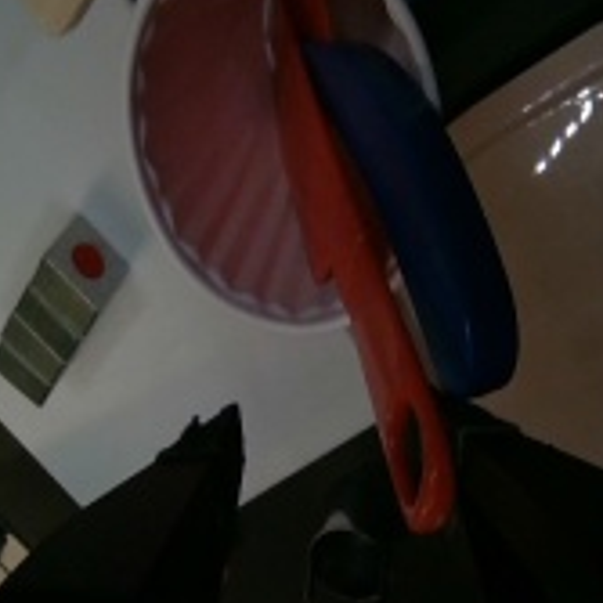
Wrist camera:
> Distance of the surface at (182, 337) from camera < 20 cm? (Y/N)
N
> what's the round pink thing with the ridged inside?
a bowl
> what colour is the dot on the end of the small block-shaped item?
red
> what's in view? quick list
pink ridged bowl, red utensil, blue-handled item, small box with red dot, gripper
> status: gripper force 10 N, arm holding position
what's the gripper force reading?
10 N
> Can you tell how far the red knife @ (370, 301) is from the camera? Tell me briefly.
15.1 cm, roughly.
